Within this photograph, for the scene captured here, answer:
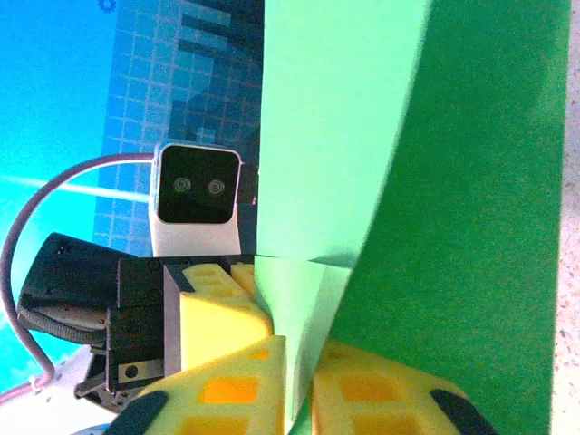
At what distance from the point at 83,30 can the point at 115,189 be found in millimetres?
276

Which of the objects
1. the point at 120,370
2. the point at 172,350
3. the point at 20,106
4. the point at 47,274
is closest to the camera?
the point at 172,350

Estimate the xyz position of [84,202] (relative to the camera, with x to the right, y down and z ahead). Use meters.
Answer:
(-0.375, -0.034, 0.640)

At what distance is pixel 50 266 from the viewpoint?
22.1 centimetres

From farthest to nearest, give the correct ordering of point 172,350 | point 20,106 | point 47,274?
1. point 20,106
2. point 47,274
3. point 172,350

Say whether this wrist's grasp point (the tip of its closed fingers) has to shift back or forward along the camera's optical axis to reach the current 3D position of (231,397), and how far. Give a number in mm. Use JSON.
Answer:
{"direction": "back", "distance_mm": 24}

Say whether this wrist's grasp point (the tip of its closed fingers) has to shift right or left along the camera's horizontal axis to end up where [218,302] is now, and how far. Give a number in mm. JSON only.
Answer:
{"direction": "left", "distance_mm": 27}

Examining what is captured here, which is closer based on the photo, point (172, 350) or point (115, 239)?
point (172, 350)

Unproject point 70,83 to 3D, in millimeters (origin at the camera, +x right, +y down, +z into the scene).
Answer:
(-381, -237, 605)

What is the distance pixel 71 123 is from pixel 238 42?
0.336 m

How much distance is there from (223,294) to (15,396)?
1.053 feet

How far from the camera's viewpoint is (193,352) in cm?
12.7

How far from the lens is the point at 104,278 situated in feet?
0.765

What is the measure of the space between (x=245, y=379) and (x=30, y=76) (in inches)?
28.45

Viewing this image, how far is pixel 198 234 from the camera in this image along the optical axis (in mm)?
198

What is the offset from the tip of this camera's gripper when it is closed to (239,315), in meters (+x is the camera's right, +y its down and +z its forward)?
(-0.019, -0.002, 0.028)

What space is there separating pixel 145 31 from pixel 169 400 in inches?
28.20

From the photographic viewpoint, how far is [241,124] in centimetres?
69.5

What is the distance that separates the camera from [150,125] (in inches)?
25.66

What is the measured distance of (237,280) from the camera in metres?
0.161

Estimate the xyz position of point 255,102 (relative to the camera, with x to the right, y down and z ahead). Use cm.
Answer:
(-7.1, -23.2, 69.5)

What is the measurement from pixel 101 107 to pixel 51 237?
481 mm

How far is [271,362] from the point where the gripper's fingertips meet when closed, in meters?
0.020

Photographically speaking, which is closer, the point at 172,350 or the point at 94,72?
the point at 172,350

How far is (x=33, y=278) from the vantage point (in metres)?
0.215

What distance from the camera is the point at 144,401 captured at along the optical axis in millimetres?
60
